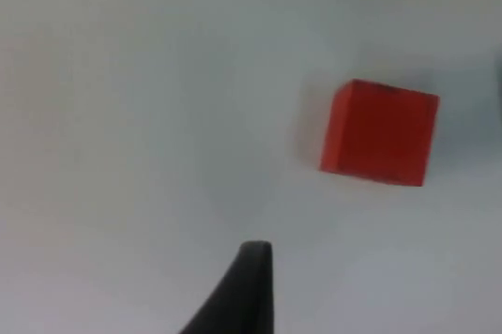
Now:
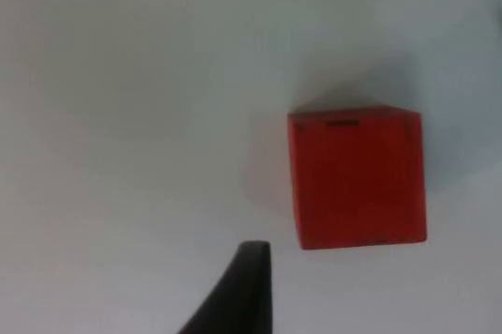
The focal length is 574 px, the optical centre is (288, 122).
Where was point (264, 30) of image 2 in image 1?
[333, 31]
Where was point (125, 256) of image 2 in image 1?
[187, 165]
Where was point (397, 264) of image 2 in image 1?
[387, 226]
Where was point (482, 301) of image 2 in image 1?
[444, 273]
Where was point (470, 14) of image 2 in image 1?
[477, 61]
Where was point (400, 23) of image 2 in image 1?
[428, 53]
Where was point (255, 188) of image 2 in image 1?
[298, 140]
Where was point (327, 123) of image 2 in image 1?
[376, 86]
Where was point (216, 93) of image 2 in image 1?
[288, 65]
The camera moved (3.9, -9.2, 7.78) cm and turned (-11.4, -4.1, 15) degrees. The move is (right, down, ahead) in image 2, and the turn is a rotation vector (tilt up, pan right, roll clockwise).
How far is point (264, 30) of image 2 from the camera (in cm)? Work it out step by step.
Match in image 1: (333, 31)
Lens distortion: small
With the camera's turn undone = (333, 31) rotated by (11.4, 4.1, -15) degrees = (336, -106)
Shift in y = -106 - 30 = -136 px
Pixels from centre = -106 - 122 = -228 px
Depth = (focal length · move down - pixels from centre · move ahead) / shift = (574 · (-9.2) - (-228) · 7.78) / (-136) = (-5280.8 - (-1773.84)) / (-136) = -3506.96 / (-136) = 25.8 cm
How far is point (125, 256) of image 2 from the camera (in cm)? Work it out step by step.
Match in image 1: (187, 165)
Lens distortion: small
With the camera's turn undone = (187, 165) rotated by (11.4, 4.1, -15) degrees = (228, 71)
Shift in y = 71 - 256 = -185 px
Pixels from centre = 71 - 122 = -51 px
Depth = (focal length · move down - pixels from centre · move ahead) / shift = (574 · (-9.2) - (-51) · 7.78) / (-185) = (-5280.8 - (-396.78)) / (-185) = -4884.02 / (-185) = 26.4 cm
